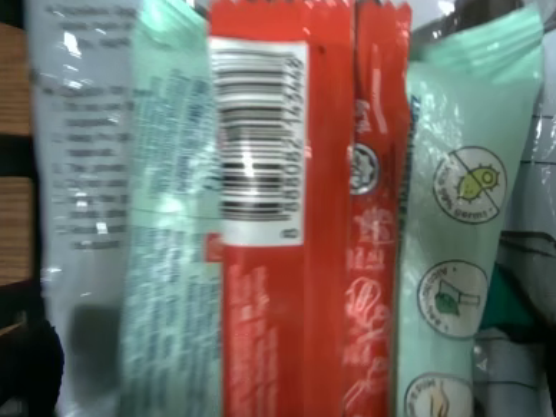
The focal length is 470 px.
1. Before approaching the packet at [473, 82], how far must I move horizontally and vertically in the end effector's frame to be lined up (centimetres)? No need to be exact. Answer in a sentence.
The in-plane displacement from the gripper axis to the packet at [473, 82] amounts to 3 cm right and 5 cm up.
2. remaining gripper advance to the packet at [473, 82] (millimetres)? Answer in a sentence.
The packet at [473, 82] lies ahead of the gripper tips, along the gripper axis, by 8 mm.
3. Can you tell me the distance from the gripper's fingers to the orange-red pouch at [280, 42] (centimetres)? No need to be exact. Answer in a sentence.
Measured at the fingertips, my distance to the orange-red pouch at [280, 42] is 6 cm.
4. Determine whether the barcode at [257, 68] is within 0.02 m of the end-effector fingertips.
no
